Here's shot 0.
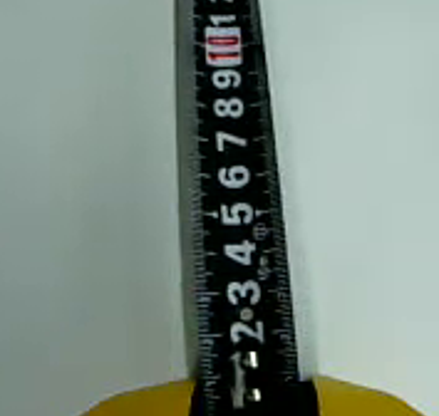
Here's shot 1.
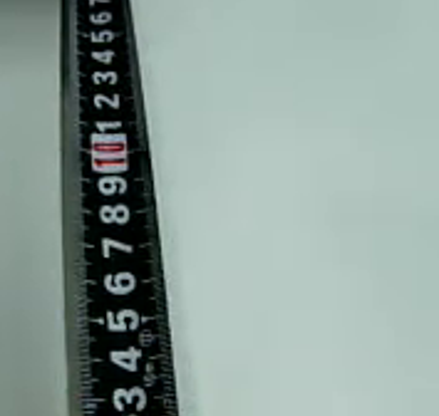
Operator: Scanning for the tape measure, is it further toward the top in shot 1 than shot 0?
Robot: No
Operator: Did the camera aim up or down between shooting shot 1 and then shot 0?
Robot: Down
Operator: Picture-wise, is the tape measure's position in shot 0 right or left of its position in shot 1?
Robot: Right
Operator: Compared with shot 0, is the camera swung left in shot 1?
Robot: No
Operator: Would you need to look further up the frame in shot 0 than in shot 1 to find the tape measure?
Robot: Yes
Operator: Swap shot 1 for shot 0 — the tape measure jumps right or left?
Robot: Right
